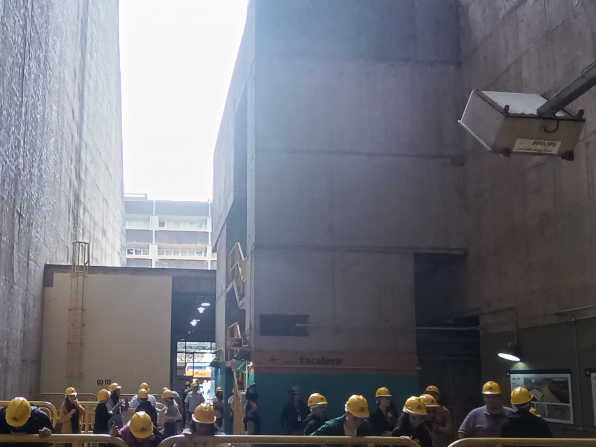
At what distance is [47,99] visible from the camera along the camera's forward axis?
24.5 metres

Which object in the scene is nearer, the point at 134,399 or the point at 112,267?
the point at 134,399

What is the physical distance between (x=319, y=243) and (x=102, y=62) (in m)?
28.0

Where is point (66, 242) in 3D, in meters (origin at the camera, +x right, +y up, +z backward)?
(-10.68, -0.88, -29.18)

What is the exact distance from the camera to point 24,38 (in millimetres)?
20747

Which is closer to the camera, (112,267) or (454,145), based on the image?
(454,145)

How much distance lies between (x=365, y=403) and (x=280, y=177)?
10.3 m

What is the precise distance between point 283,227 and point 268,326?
244 centimetres

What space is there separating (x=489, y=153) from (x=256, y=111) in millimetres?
5587

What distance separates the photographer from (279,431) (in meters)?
13.9

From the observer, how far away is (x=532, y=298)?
13.7m

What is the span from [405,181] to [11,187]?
11.7 metres

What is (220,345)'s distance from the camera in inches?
902

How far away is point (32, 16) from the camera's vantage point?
21.8 m

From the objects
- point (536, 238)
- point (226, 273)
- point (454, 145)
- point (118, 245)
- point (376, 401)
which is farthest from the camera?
point (118, 245)

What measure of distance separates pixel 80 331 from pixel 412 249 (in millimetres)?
13563

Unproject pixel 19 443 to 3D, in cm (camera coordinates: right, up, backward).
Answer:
(-244, -192, -530)

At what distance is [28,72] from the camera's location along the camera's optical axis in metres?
21.4

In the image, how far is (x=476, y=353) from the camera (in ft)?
53.8

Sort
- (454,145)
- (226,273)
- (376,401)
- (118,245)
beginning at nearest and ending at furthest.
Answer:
(376,401), (454,145), (226,273), (118,245)

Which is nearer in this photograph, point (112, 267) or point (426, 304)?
point (426, 304)

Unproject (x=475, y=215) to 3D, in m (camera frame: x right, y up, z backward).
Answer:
(4.10, 0.09, -16.38)

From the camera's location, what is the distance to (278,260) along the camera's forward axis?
15.7 meters
